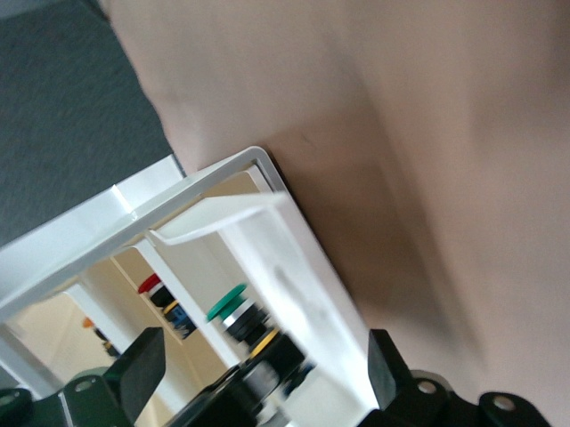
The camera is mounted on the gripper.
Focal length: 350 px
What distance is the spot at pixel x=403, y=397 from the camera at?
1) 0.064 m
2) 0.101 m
2
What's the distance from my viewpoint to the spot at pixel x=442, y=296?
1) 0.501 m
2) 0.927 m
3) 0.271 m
3
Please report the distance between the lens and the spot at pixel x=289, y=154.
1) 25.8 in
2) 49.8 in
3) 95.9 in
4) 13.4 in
4
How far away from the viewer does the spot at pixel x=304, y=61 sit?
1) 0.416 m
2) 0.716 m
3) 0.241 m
3
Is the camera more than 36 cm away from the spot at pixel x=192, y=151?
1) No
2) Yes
2
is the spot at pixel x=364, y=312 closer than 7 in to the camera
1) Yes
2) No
2
